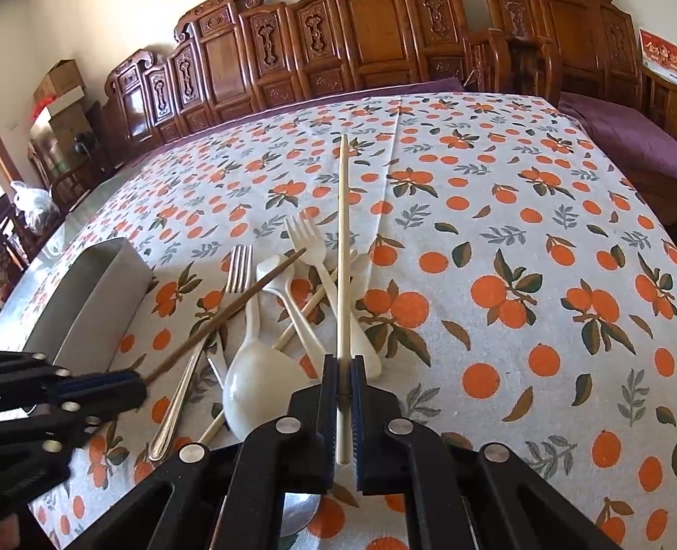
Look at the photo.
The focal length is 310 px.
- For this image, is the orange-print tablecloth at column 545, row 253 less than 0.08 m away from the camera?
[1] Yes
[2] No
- [2] No
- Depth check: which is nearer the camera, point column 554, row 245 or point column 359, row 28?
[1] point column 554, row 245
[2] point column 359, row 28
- [1] point column 554, row 245
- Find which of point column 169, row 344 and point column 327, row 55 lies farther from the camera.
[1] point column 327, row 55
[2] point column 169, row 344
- [1] point column 327, row 55
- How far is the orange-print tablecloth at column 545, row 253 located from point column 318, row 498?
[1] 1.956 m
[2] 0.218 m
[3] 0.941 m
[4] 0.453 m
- [2] 0.218 m
